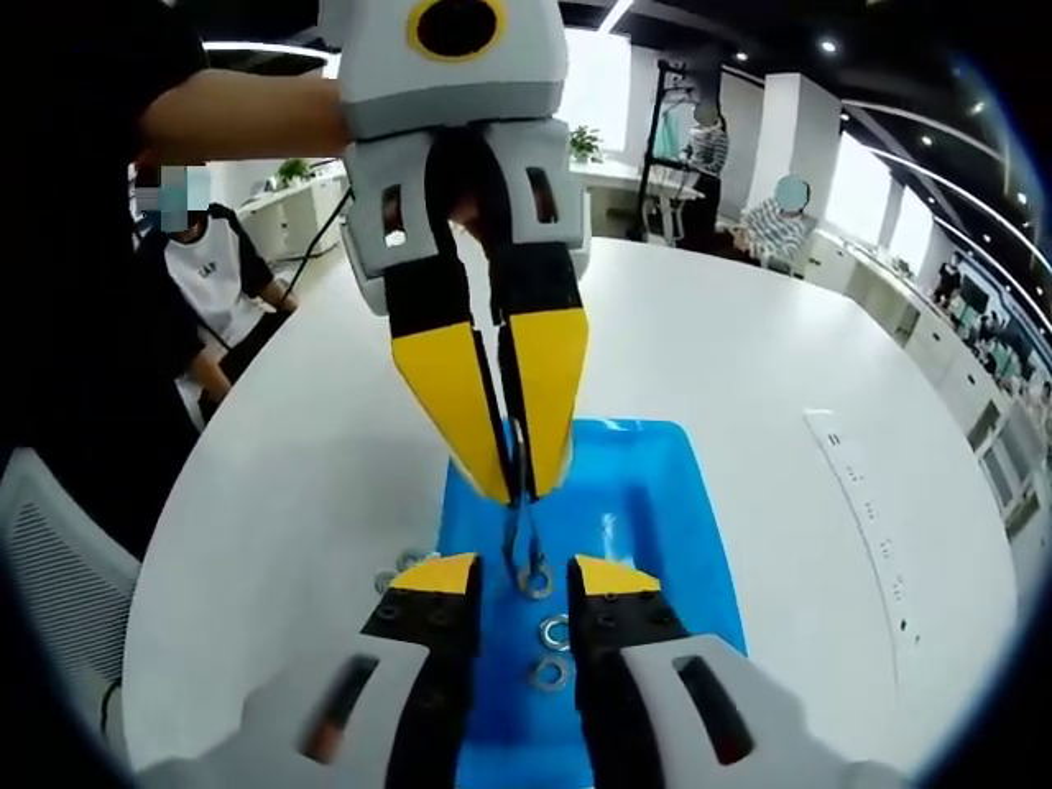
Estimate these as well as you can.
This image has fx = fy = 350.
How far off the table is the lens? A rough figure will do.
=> 18 centimeters
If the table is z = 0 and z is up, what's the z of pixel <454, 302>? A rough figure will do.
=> 14 centimeters
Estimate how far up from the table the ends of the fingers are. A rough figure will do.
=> 5 centimeters
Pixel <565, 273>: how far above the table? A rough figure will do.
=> 14 centimeters
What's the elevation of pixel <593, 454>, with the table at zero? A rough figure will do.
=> 3 centimeters
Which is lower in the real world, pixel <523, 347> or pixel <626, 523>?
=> pixel <626, 523>
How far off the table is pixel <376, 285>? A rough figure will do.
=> 14 centimeters
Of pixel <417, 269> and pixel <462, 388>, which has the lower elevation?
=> pixel <462, 388>
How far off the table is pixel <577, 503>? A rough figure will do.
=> 0 centimeters
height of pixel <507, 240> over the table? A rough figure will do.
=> 15 centimeters
